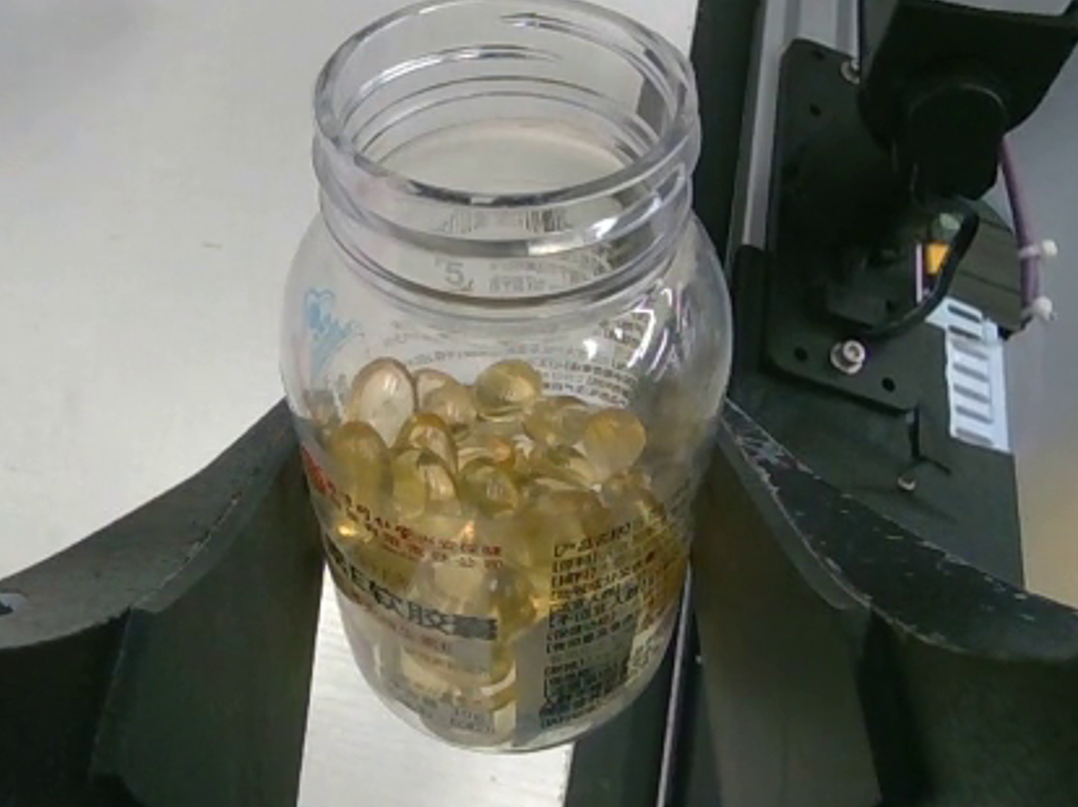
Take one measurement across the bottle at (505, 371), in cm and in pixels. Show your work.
Physical size ≈ 5.1 cm
Opposite edges: (283, 349), (723, 393)
Size in pixels = sqrt((723 - 283)^2 + (393 - 349)^2) = 442 px
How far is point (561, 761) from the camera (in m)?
0.318
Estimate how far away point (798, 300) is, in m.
0.430
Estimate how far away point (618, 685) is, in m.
0.137
